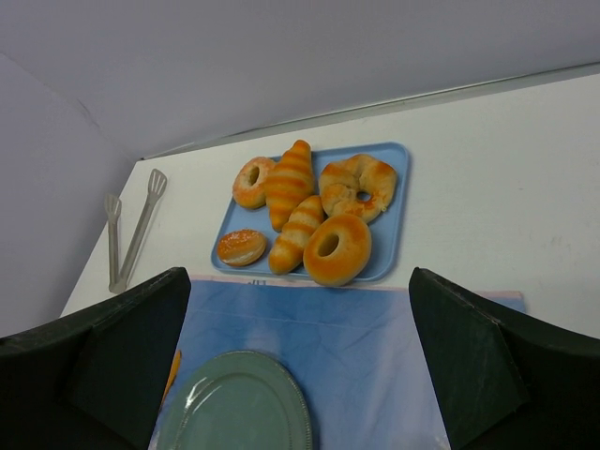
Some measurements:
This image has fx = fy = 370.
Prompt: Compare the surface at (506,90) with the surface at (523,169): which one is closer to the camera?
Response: surface at (523,169)

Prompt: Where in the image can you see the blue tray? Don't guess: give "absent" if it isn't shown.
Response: (393,230)

